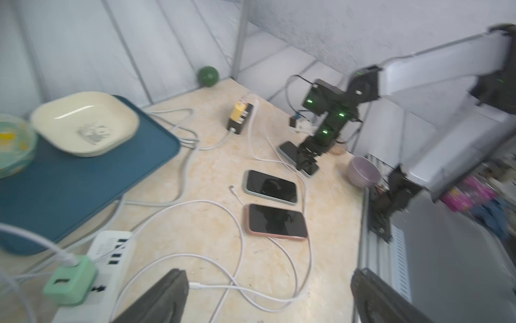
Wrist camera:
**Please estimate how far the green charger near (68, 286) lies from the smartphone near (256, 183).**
About 33.9 cm.

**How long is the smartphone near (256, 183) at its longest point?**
About 14.2 cm.

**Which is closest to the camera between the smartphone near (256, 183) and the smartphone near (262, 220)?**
The smartphone near (262, 220).

